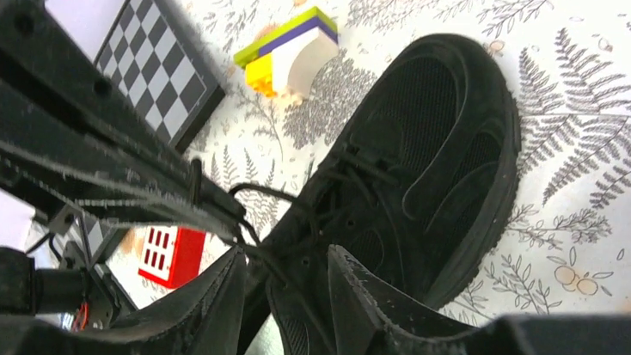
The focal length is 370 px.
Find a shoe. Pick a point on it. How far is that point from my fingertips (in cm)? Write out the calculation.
Where the fingertips would meet: at (286, 252), depth ~ 14.9 cm
Shoe: at (404, 199), depth ~ 18.7 cm
Ahead = object depth - fingertip depth = 18.7 - 14.9 = 3.8 cm
Right of the fingertips ~ 5.9 cm
Down from the fingertips ~ -2.1 cm
Total distance = sqrt(ahead**2 + right**2 + down**2) = sqrt(3.8**2 + 5.9**2 + (-2.1)**2) = 7.3 cm
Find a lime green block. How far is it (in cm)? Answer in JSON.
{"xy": [248, 55], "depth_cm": 34.0}
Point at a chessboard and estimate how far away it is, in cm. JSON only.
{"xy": [154, 64], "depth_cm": 47.3}
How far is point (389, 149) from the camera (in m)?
0.194
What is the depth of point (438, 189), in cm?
18.8
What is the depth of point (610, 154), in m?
0.191
